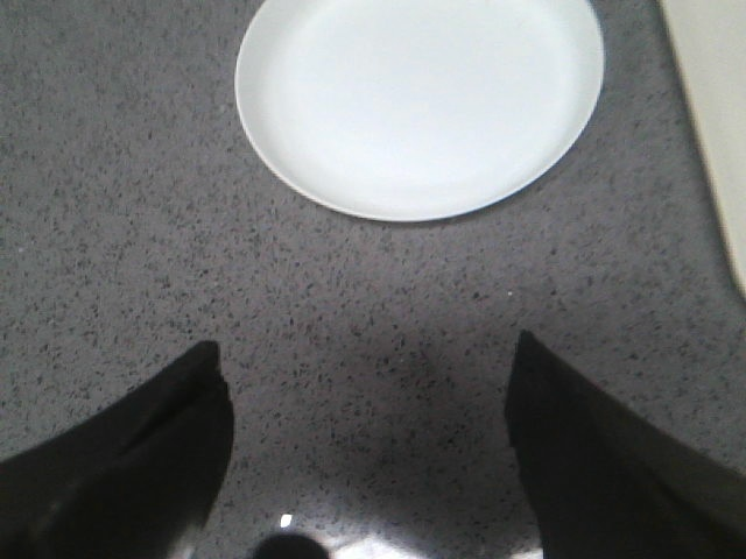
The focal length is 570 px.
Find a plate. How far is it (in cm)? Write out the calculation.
Position in the image: (394, 110)
Endpoints: (238, 110), (592, 110)
Apparent size = 592 - 238 = 354 px
Physical size ≈ 17.3 cm
Distance from the camera = focal length * physical size / apparent size = 570 * 17.3 / 354 = 27.9 cm
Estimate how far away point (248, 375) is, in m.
0.263
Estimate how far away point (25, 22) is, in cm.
37.6
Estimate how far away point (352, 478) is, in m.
0.239
